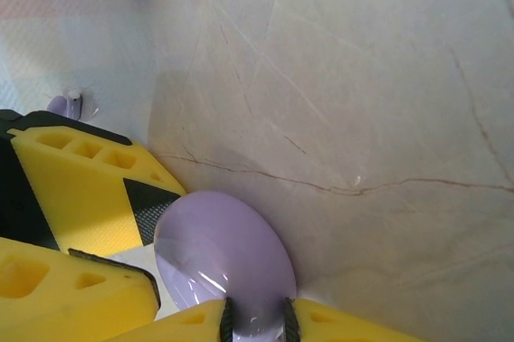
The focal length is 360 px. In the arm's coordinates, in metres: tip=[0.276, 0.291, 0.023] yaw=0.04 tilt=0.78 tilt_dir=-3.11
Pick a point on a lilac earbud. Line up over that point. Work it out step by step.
Lilac earbud: pixel (62, 104)
Going straight down, the gripper lands at: (258, 317)
Error right in the picture ≈ -0.151 m
Error up in the picture ≈ 0.031 m
Picture right, in the arm's axes = (cos(yaw), sin(yaw)) = (cos(0.04), sin(0.04)) = (0.999, 0.040)
Picture up, in the arm's axes = (-sin(yaw), cos(yaw)) = (-0.040, 0.999)
Move = error right × picture right + error up × picture up = -0.151 × (0.999, 0.040) + 0.031 × (-0.040, 0.999) = (-0.152, 0.025) m
Goal = tip + move = (0.276, 0.291) + (-0.152, 0.025) = (0.124, 0.316) m
Distance to move = √((-0.152)² + 0.025²) = 0.154 m
Lined up to begin with (within 0.02 m)? 0.154 ≥ 0.02, so no
